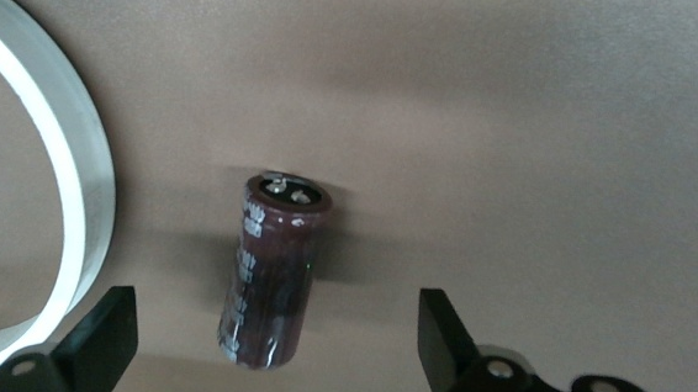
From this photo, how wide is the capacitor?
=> 2.6 cm
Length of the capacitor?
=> 6.7 cm
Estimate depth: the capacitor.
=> 14.9 cm
